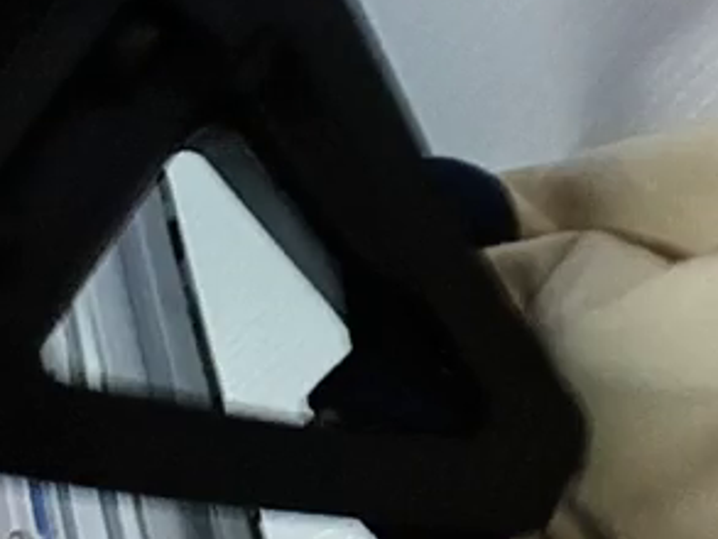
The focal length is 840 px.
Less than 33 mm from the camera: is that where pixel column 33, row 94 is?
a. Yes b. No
b

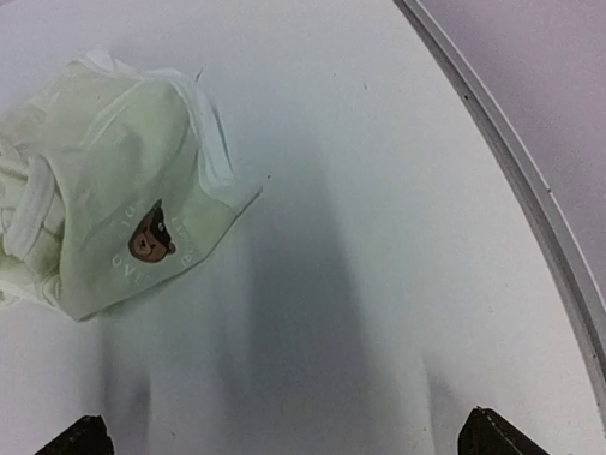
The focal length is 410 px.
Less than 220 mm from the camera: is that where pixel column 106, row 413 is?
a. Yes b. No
a

